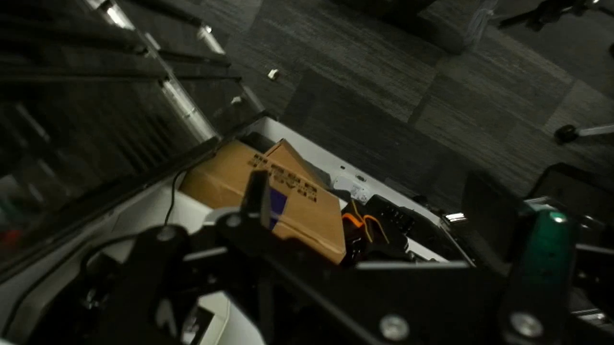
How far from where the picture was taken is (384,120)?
1.56 m

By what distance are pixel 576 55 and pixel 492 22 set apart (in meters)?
0.39

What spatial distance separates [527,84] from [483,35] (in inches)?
11.56

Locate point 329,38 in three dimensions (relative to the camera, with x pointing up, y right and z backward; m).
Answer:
(0.554, 0.083, -1.485)

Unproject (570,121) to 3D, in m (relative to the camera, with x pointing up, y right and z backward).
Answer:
(0.206, 1.146, -1.545)

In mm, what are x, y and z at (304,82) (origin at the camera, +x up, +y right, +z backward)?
(377, -26, -1535)

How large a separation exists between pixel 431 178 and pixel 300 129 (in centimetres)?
64.5

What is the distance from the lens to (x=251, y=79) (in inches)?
60.76

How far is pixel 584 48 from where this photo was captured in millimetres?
1476

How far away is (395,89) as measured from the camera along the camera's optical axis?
152.3cm

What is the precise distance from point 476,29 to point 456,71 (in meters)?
0.17

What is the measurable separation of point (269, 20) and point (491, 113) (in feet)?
3.43

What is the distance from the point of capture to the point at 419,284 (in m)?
0.09

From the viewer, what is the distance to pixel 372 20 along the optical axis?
145.8cm

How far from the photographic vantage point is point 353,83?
152.5 cm

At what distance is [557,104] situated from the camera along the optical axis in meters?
1.53

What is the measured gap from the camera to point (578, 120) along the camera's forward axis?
5.059 feet

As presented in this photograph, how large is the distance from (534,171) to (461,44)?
0.68 m
